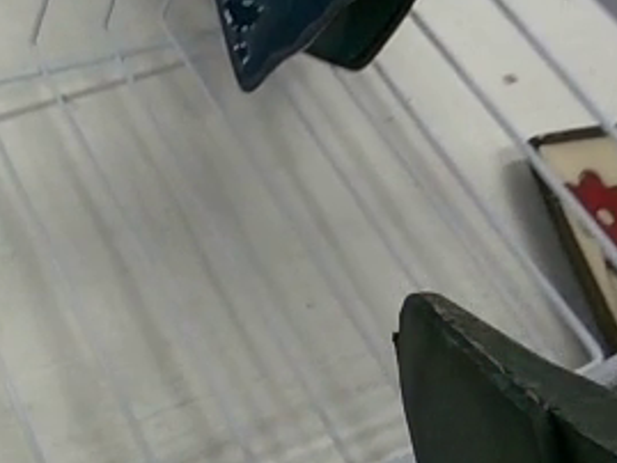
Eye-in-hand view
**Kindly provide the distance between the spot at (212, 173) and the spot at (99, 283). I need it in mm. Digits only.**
68

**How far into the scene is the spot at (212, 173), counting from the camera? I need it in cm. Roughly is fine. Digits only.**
37

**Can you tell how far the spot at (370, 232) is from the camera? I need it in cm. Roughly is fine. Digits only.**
37

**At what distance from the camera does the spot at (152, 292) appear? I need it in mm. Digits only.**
331

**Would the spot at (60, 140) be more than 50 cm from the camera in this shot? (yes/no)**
No.

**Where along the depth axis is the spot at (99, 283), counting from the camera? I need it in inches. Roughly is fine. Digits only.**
13

